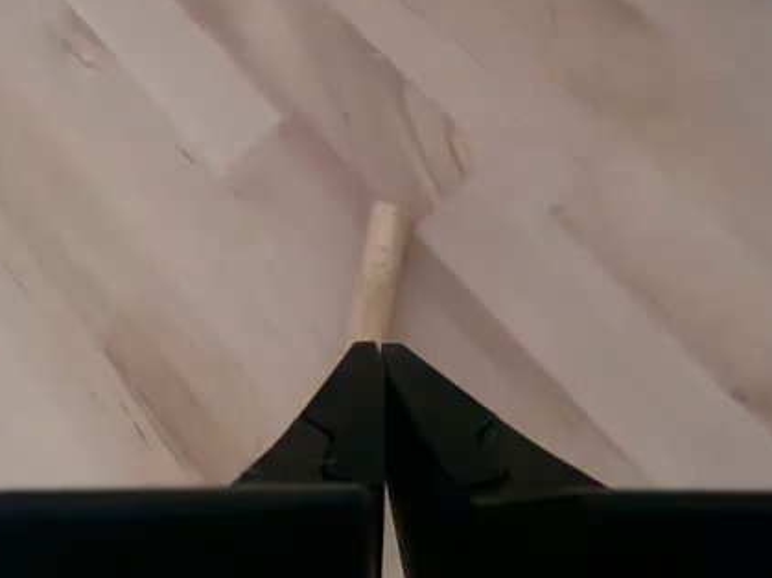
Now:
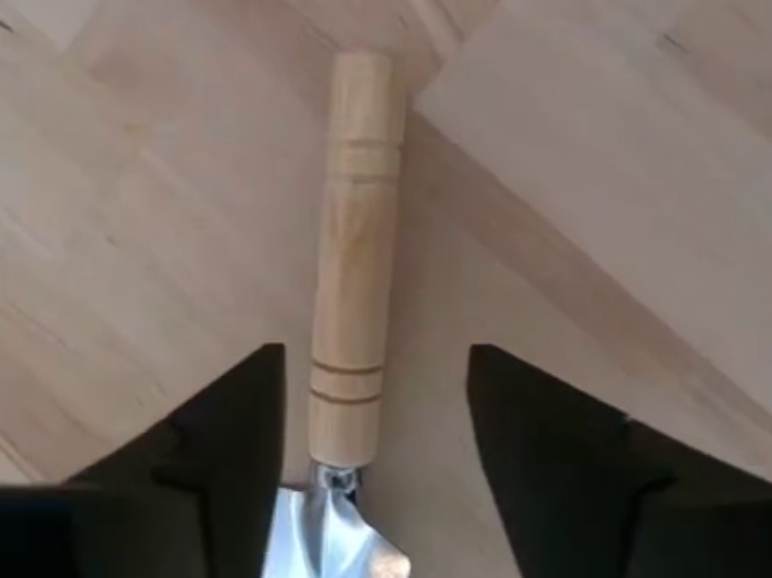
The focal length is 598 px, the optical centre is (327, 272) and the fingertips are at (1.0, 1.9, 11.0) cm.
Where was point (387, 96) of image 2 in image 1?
[400, 224]
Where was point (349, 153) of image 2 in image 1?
[376, 252]
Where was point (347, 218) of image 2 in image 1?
[369, 286]
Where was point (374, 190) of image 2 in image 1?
[385, 271]
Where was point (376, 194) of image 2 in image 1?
[386, 273]
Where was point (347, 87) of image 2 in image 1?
[379, 218]
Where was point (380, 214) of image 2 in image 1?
[388, 286]
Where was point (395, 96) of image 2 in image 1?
[403, 223]
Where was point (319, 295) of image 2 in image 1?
[350, 328]
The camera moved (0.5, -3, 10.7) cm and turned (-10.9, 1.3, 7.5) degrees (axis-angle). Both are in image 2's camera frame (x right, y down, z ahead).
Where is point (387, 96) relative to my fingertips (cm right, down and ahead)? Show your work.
Same point in image 1: (400, 224)
Lens distortion: small, but there's too little parallax to triangulate reliably
Depth by eye: about 13.8 cm
Right of the camera = (x - centre x) * depth / focal length = (387 - 327) * 13.8 / 598 = 1.4 cm
Down from the camera = (y - centre y) * depth / focal length = (96 - 272) * 13.8 / 598 = -4.1 cm
From the fingertips = (right, down, depth) - fingertips = (1.4, -4.1, 13.8) - (1.0, 1.9, 11.0) = (0.4, -6.0, 2.8) cm
Between the fingers? no
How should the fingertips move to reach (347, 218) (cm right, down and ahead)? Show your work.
Same point in image 1: (369, 286)
Lens distortion: small
Corrected for the turn = (369, 286) rotated by (10.9, -1.3, -7.5) degrees = (350, 167)
Disparity in y = 167 - 218 = -51 px
Pixels from centre = 167 - 272 = -105 px
Depth = (focal length * move down - pixels from centre * move ahead) / disparity = (598 * (-3) - (-105) * 10.7) / (-51) = (-1794 - (-1123.5)) / (-51) = -670.5 / (-51) = 13.1 cm
Right of the camera = (x - centre x) * depth / focal length = (347 - 327) * 13.1 / 598 = 0.4 cm
Down from the camera = (y - centre y) * depth / focal length = (218 - 272) * 13.1 / 598 = -1.2 cm
From the fingertips = (right, down, depth) - fingertips = (0.4, -1.2, 13.1) - (1.0, 1.9, 11.0) = (-0.6, -3.1, 2.1) cm
Between the fingers? no
